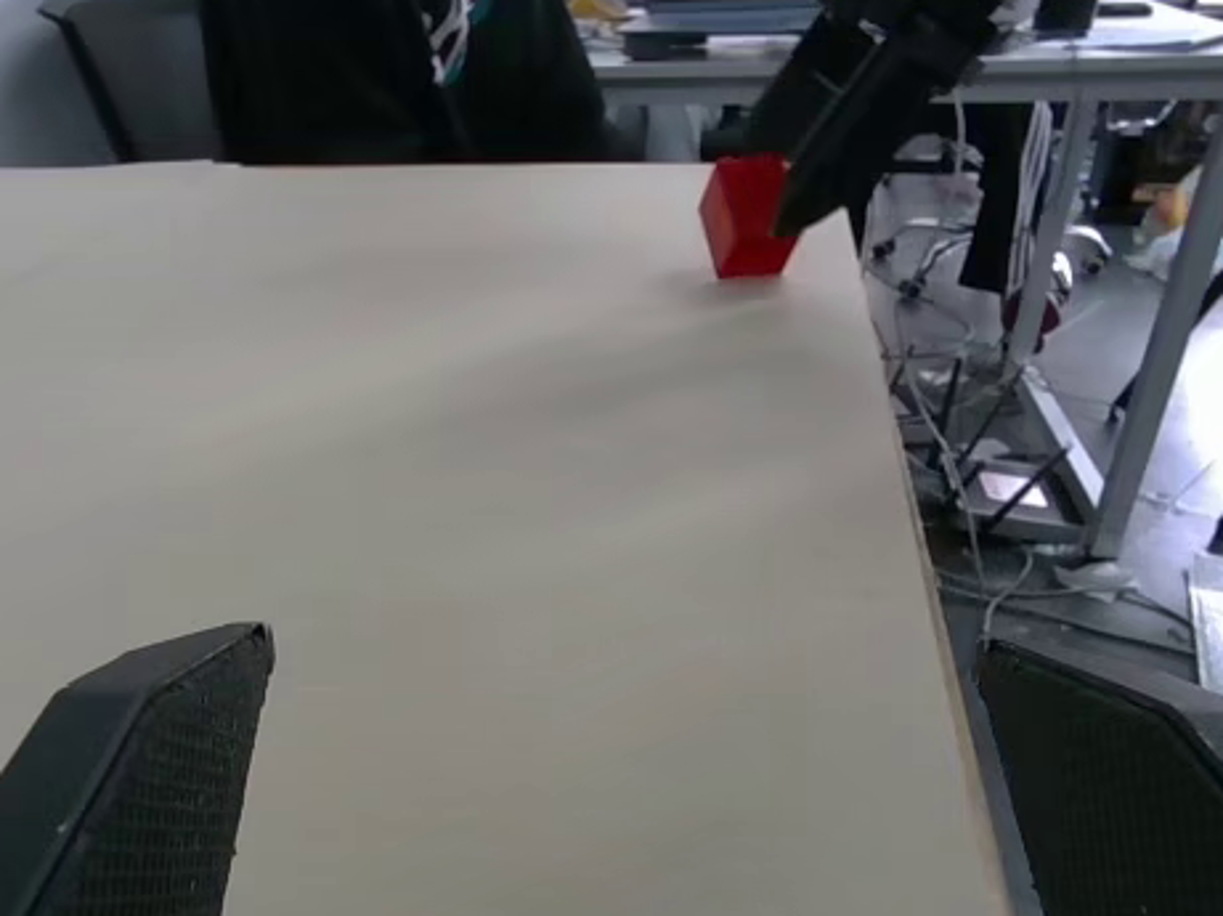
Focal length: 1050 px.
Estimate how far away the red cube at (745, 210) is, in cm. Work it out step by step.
True span ≈ 4.8 cm
Edges: (738, 158), (755, 276)
Span in the image = √((755 − 738)² + (276 − 158)²) = 119 px
Distance from the camera = focal length × true span / span in the image = 1050 × 4.8 / 119 = 42.4 cm
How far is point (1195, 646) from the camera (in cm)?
143.5
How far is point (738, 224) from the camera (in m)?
0.427
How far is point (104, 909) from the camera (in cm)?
6.6
